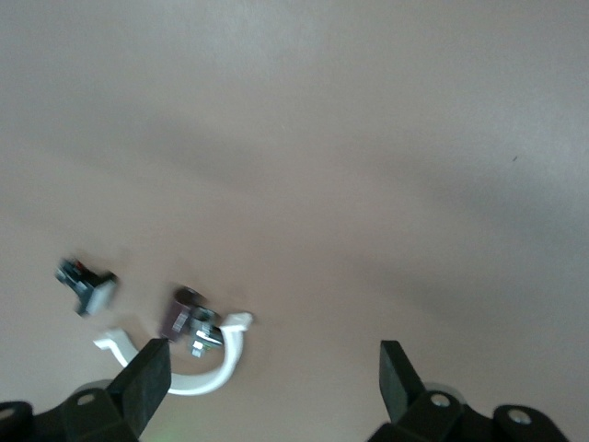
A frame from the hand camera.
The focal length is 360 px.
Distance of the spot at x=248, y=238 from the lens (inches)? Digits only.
14.6
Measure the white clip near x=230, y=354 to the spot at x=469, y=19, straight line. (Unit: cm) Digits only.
39.1
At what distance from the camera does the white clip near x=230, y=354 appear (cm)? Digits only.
40.1
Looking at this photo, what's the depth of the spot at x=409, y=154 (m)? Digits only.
0.317
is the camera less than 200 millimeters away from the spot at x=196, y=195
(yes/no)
No
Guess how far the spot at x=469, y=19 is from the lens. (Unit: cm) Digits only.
27.5
